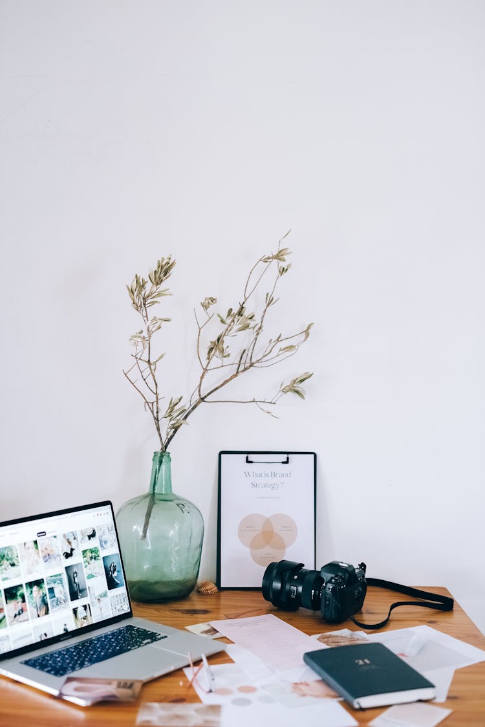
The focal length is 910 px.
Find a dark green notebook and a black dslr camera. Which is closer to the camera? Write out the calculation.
Dark green notebook: pixel (368, 674), depth ≈ 151.2 cm
Black dslr camera: pixel (316, 588), depth ≈ 179.7 cm
Comparison: 151.2 < 179.7
Answer: dark green notebook
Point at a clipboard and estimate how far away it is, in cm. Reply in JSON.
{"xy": [264, 514], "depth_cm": 202.5}
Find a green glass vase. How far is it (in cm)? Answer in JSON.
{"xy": [160, 539], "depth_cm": 188.1}
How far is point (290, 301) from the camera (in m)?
2.068
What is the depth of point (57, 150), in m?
2.101
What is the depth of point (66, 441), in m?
2.074
